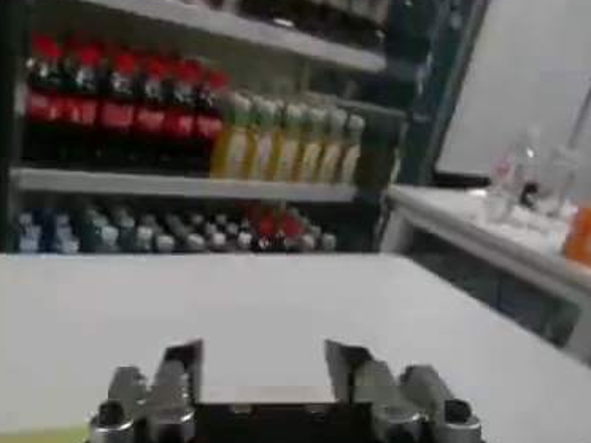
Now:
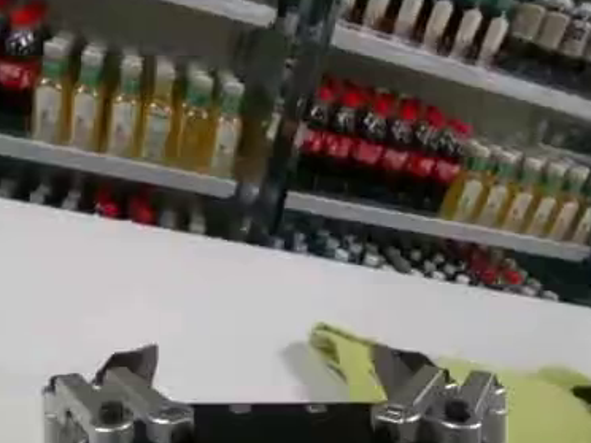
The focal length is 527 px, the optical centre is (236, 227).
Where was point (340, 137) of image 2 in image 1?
[81, 100]
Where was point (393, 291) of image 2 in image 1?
[106, 283]
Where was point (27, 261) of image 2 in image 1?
out of view
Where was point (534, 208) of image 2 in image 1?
[301, 156]
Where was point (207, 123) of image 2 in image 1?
out of view
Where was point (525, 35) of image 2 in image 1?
out of view
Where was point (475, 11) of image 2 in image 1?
out of view
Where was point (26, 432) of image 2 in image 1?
out of view
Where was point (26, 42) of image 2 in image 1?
out of view
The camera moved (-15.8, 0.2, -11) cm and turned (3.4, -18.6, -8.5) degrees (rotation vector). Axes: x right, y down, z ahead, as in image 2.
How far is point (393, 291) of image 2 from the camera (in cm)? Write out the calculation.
Same point in image 1: (106, 283)
Lens distortion: small
Without the rotation = (106, 283) rotated by (-3.4, 18.6, 8.5) degrees = (270, 306)
Shift in x = 270 - 393 = -123 px
Pixels from centre = 270 - 236 = 34 px
Depth = (focal length × move right - pixels from centre × move ahead) / shift = (527 × (-15.8) - 34 × (-11)) / (-123) = (-8326.6 - (-374)) / (-123) = -7952.6 / (-123) = 64.7 cm
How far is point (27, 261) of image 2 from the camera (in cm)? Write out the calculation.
Same point in image 1: out of view, so can't triangulate
Depth by eye ≈ 47.8 cm
